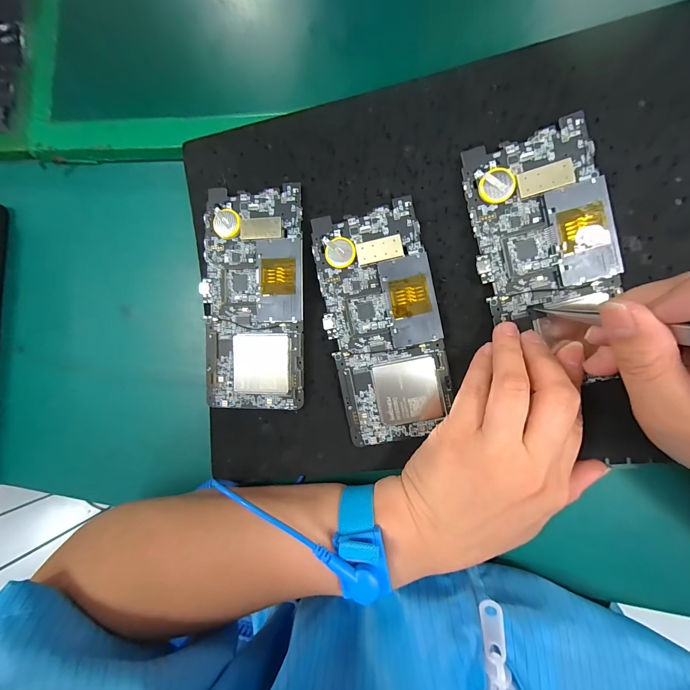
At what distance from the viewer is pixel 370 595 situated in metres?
0.159

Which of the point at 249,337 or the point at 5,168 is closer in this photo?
the point at 249,337

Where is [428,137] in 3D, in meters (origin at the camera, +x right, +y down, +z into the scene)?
(0.054, -0.134, 0.200)

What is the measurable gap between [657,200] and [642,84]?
6.4 cm

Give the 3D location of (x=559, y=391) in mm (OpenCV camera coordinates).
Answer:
(108, 23, 157)

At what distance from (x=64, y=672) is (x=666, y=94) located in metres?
0.410

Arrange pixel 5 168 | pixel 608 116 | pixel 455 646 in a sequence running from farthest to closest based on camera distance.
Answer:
pixel 5 168, pixel 608 116, pixel 455 646

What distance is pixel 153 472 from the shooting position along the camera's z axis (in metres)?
0.364

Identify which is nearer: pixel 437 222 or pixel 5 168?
pixel 437 222

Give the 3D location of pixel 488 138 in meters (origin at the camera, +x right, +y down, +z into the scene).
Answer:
(0.090, -0.129, 0.194)

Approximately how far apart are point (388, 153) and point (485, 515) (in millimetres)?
224

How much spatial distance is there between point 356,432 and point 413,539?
0.070 metres

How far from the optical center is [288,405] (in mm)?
219

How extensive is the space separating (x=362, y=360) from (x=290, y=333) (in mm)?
54

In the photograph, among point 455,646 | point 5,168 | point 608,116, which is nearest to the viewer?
point 455,646

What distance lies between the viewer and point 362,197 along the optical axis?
21.3 centimetres

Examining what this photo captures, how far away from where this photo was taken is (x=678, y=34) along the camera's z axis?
164 mm

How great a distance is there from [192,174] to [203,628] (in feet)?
0.967

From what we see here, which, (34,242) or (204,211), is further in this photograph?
(34,242)

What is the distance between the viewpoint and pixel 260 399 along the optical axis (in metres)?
0.221

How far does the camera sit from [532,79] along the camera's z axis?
18.3cm

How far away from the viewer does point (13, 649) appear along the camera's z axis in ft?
0.440

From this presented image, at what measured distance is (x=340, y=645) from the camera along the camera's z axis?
17.8 cm
